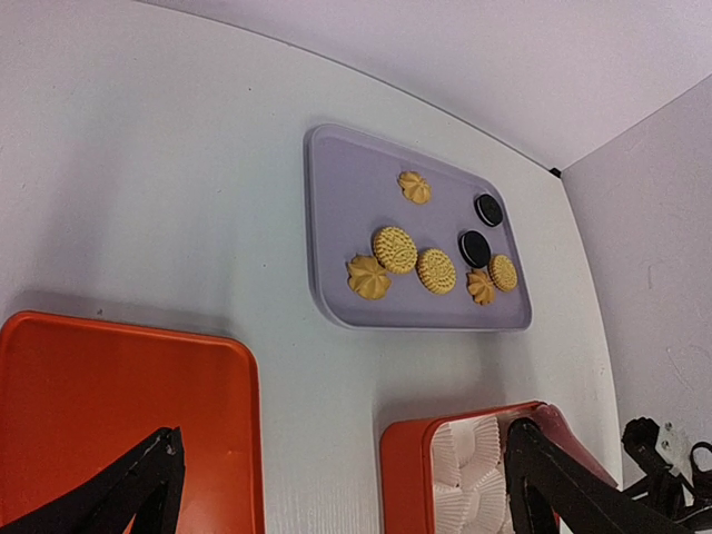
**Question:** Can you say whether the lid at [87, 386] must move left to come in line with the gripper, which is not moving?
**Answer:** no

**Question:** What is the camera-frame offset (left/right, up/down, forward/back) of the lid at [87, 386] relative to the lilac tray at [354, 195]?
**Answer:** 17.6 cm left, then 14.7 cm down, then 18.1 cm back

